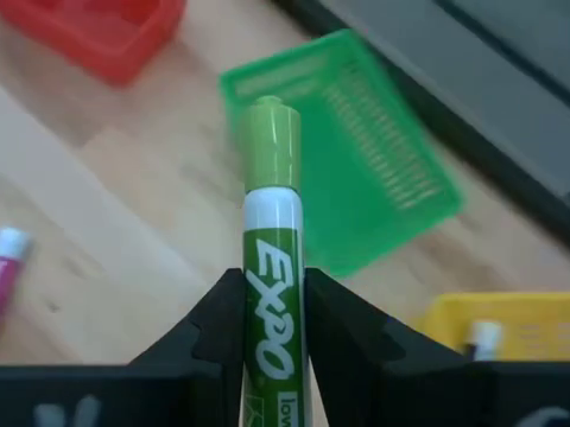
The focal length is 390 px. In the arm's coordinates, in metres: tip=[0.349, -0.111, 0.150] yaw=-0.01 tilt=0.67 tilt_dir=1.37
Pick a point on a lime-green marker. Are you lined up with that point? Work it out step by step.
Lime-green marker: pixel (272, 285)
Where the gripper would land if it went straight down: (273, 281)
Offset right in the image ≈ -0.004 m
Offset up in the image ≈ -0.003 m
Image right, in the arm's axes = (cos(yaw), sin(yaw)) = (cos(-0.01), sin(-0.01)) = (1.000, -0.010)
Image up, in the arm's axes = (-sin(yaw), cos(yaw)) = (0.010, 1.000)
Move = offset right · image right + offset up · image up = -0.004 · (1.000, -0.010) + (-0.003) · (0.010, 1.000) = (-0.004, -0.003) m
Target = tip + move = (0.349, -0.111) + (-0.004, -0.003) = (0.345, -0.114) m
Distance to move = √((-0.004)² + (-0.003)²) = 0.005 m
Lined up (within 0.02 m)? 0.005 < 0.02, so yes
